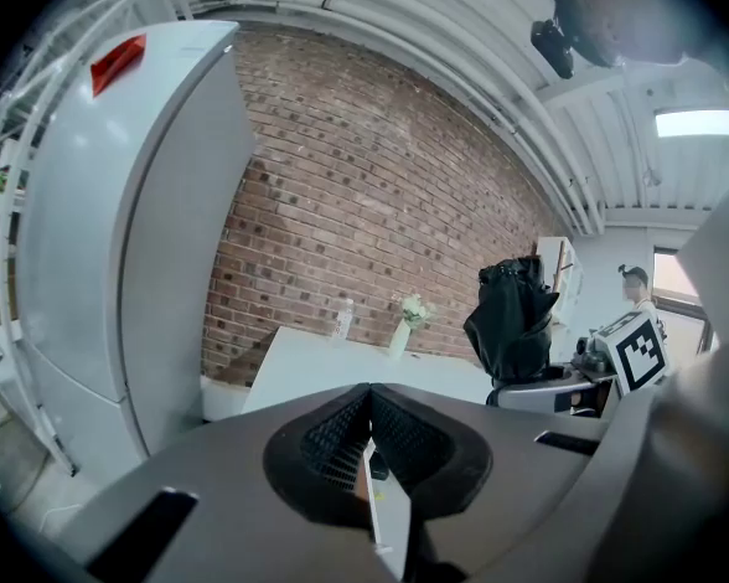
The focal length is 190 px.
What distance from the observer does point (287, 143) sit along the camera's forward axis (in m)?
0.702

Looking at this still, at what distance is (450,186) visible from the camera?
0.992m

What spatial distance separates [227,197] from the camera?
0.581 m

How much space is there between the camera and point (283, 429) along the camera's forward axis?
0.058 metres

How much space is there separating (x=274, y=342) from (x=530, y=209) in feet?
7.034

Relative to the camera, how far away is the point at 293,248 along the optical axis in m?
0.799

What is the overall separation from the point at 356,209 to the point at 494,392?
0.873m

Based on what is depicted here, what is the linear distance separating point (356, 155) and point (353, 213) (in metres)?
0.305

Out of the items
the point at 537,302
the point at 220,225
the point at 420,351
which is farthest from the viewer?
the point at 420,351

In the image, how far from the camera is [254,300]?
0.780 m

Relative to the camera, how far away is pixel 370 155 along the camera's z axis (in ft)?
2.714

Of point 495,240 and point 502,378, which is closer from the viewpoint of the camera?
point 502,378

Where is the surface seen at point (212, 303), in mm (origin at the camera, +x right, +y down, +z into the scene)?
(-691, 53, 719)

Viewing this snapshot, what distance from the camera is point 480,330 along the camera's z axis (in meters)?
0.184

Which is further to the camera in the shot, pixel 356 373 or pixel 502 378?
pixel 356 373

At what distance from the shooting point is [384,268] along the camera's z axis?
37.24 inches

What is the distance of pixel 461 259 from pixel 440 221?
0.283 meters

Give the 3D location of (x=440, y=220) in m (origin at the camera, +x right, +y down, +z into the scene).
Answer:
(0.441, -0.415, 1.005)

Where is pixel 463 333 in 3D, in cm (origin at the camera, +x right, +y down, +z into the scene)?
(68.1, 28.8, 119.3)

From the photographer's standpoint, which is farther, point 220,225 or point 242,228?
point 242,228

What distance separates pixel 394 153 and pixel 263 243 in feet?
2.655

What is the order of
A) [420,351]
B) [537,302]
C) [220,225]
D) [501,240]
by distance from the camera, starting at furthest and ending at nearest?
[501,240] > [420,351] > [220,225] > [537,302]

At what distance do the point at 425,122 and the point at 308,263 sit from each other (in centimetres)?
109.9
